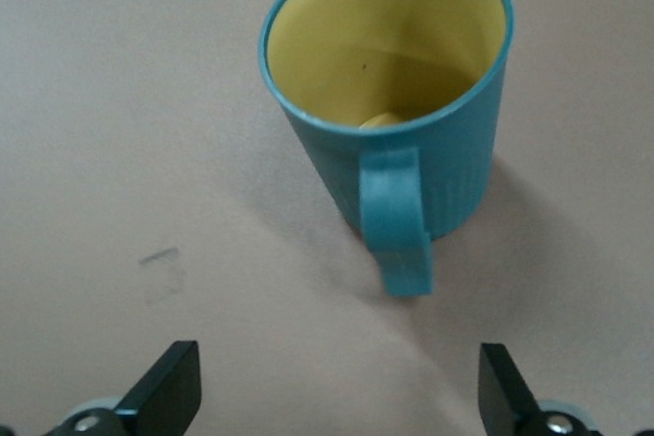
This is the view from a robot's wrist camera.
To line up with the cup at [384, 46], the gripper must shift right.
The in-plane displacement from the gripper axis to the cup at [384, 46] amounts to 2 cm right and 12 cm up.
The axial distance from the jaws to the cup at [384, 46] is 6 cm.
